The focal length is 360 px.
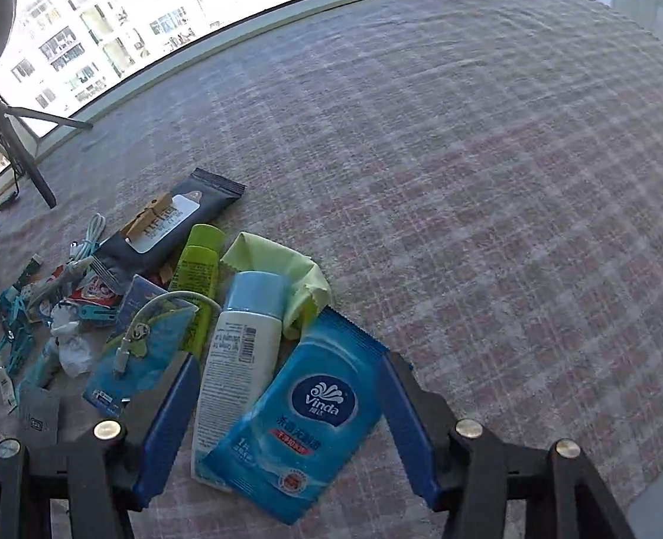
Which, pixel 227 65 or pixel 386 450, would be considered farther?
pixel 227 65

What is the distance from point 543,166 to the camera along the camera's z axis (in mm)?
266

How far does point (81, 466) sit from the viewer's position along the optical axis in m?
0.054

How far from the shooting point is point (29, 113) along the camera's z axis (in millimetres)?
369

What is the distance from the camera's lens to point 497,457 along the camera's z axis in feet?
0.222

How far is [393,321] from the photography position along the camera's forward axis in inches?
9.16

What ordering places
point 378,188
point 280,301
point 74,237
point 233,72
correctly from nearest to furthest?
1. point 280,301
2. point 378,188
3. point 74,237
4. point 233,72

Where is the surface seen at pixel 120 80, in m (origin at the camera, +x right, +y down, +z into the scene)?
(-0.359, -0.335, 0.495)

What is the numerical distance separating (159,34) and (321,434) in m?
0.619

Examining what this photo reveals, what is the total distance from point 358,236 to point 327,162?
0.086 metres

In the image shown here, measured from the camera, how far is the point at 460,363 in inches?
8.27

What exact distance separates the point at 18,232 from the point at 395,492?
1.921 ft

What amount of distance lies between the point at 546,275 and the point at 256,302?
0.653 ft

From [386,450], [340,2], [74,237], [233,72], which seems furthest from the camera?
[340,2]

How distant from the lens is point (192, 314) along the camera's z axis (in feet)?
0.798

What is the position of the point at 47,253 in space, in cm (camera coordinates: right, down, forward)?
(-35.1, -1.9, 35.2)

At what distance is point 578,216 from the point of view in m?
0.238

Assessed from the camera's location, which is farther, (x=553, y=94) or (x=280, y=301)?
(x=553, y=94)

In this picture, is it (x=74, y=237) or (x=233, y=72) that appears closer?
(x=74, y=237)

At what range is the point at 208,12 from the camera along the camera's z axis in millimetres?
464

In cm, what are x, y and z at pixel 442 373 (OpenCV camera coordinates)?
(6.9, 6.3, 21.0)

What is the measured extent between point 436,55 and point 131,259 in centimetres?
40.1

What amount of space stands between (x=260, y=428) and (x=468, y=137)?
28.6cm
